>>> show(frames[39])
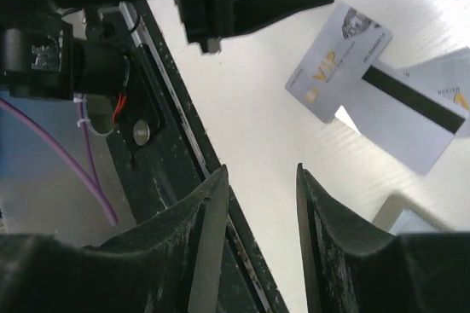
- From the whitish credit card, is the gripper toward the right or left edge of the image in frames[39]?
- Left.
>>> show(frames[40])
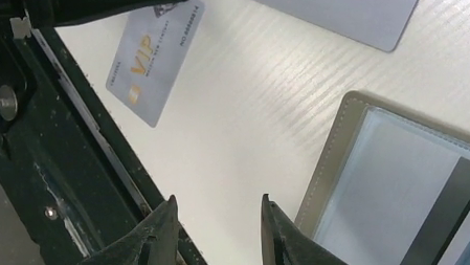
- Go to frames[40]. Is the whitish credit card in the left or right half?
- Left.
